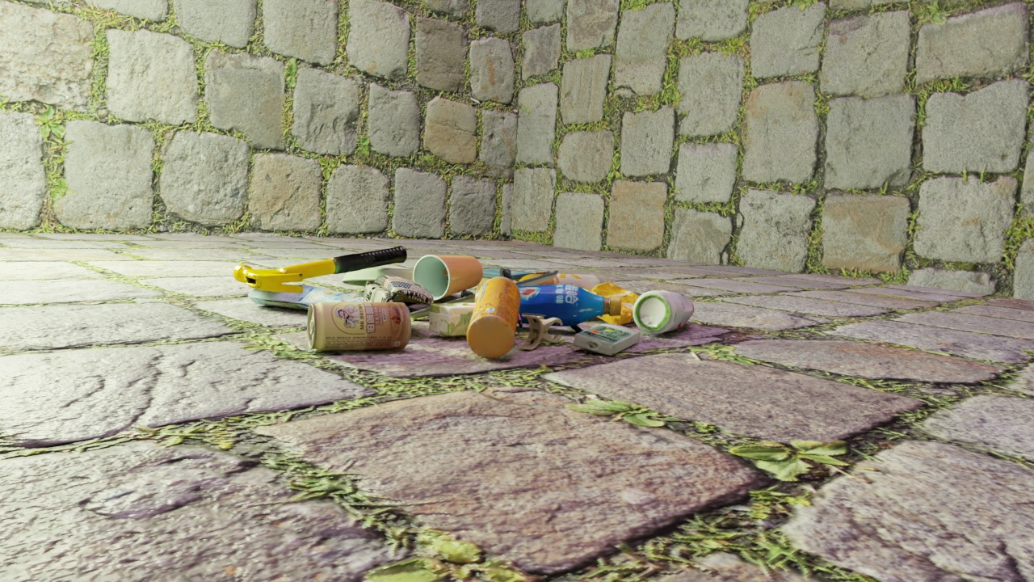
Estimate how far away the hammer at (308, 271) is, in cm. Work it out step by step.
Edge pixels: (234, 277), (405, 260)
Actual size parallel to the image plane: about 29.0 cm
Size in the image = sqrt((405 - 234)^2 + (277 - 260)^2) = 172 px
Focal length: about 740 px
Distance from the camera = focal length * actual size / size in the image = 740 * 29.0 / 172 = 124.8 cm
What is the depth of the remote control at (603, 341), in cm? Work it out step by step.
Edge pixels: (577, 333), (633, 345)
Actual size parallel to the image plane: about 7.9 cm
Size in the image = sqrt((633 - 577)^2 + (345 - 333)^2) = 57 px
Distance from the camera = focal length * actual size / size in the image = 740 * 7.9 / 57 = 102.6 cm
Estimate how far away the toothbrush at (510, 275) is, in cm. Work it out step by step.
Edge pixels: (501, 266), (522, 326)
Actual size parallel to the image plane: about 9.0 cm
Size in the image = sqrt((522 - 501)^2 + (326 - 266)^2) = 64 px
Distance from the camera = focal length * actual size / size in the image = 740 * 9.0 / 64 = 104.1 cm
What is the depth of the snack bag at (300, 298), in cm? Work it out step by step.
Edge pixels: (255, 303), (356, 292)
Actual size parallel to the image plane: about 16.2 cm
Size in the image = sqrt((356 - 255)^2 + (303 - 292)^2) = 102 px
Distance from the camera = focal length * actual size / size in the image = 740 * 16.2 / 102 = 117.5 cm
